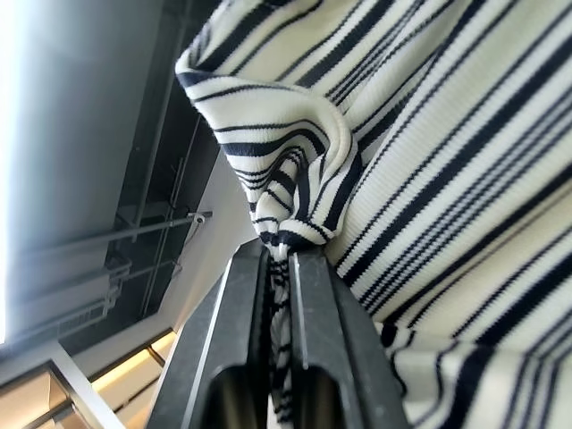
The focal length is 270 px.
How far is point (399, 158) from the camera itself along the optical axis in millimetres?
76

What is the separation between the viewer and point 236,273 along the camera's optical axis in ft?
0.230

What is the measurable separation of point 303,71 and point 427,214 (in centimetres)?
6.0

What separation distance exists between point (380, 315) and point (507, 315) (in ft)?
0.109

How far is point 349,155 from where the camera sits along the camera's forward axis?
84mm

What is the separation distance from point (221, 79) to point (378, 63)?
1.91 inches

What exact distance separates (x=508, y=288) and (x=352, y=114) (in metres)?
0.067

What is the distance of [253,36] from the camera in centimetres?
7.8

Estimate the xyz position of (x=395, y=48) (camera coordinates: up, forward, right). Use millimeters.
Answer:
(54, 81, 32)

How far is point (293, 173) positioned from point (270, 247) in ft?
0.092

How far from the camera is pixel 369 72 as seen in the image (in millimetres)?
85

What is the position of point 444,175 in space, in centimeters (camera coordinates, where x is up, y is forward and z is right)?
(1.4, 7.3, 4.2)

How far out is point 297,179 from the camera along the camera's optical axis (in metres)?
0.091

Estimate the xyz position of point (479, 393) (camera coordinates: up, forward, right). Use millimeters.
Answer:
(-44, 71, 50)

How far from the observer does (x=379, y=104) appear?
0.084 metres

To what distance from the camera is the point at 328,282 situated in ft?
0.221

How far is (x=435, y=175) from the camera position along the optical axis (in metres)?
0.073

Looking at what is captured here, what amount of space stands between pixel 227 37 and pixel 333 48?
0.110 feet
